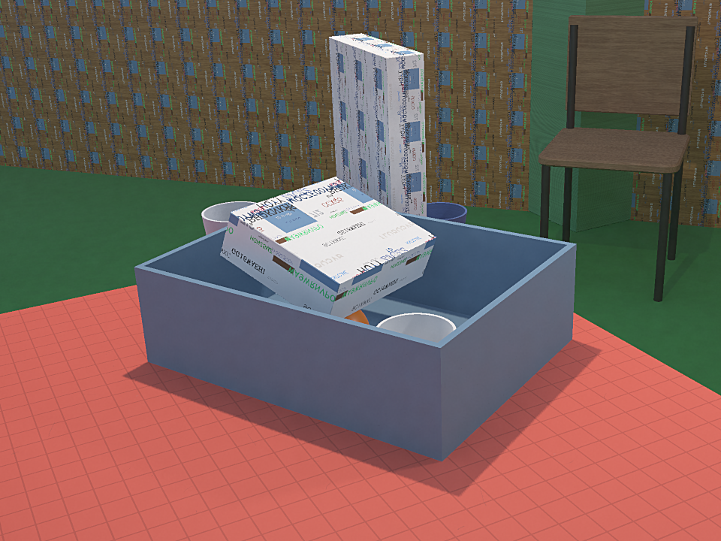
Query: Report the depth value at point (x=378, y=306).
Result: 1.236 m.
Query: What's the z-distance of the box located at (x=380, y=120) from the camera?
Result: 1.218 m.
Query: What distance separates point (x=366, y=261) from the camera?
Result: 1.041 m.
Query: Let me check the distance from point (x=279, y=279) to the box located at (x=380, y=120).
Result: 0.293 m.
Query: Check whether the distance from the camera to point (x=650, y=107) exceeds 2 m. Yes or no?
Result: Yes.
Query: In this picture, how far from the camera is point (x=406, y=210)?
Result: 1.245 m.
